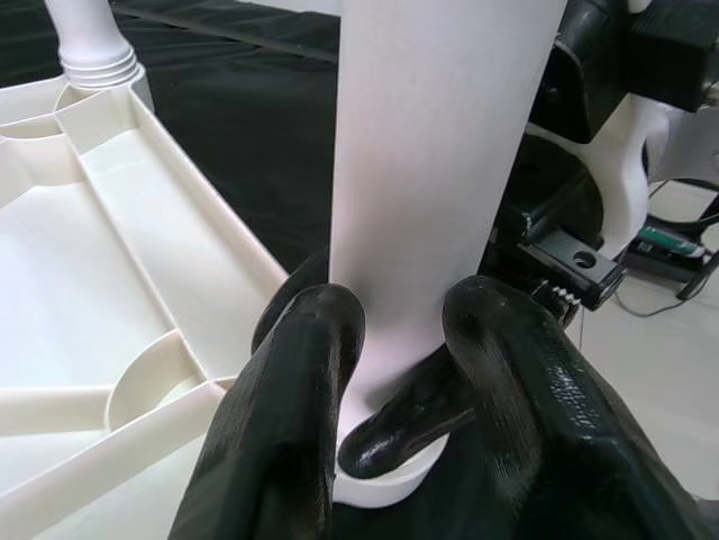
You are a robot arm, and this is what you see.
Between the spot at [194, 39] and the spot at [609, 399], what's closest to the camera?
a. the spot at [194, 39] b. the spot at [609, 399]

b.

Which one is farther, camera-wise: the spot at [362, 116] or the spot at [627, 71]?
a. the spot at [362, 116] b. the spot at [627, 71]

b.

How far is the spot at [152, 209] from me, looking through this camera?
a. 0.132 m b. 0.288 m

b.

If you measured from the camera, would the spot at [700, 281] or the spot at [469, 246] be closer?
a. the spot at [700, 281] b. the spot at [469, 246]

b.

